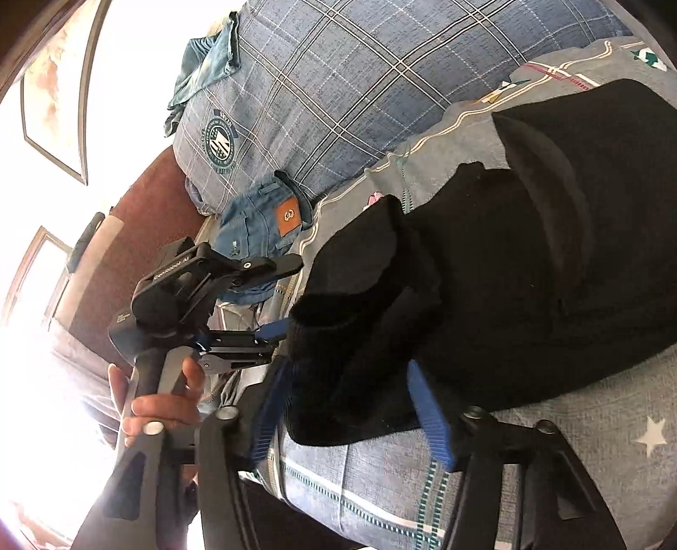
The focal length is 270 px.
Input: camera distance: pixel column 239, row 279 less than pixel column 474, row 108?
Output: Yes.
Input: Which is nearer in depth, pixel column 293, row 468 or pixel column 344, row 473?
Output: Pixel column 344, row 473.
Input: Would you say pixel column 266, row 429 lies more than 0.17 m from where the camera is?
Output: No.
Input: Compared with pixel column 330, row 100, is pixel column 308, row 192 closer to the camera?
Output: No.
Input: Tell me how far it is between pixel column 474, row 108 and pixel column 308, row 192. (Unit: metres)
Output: 0.360 m.
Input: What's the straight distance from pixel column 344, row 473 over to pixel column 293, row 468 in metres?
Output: 0.080 m.
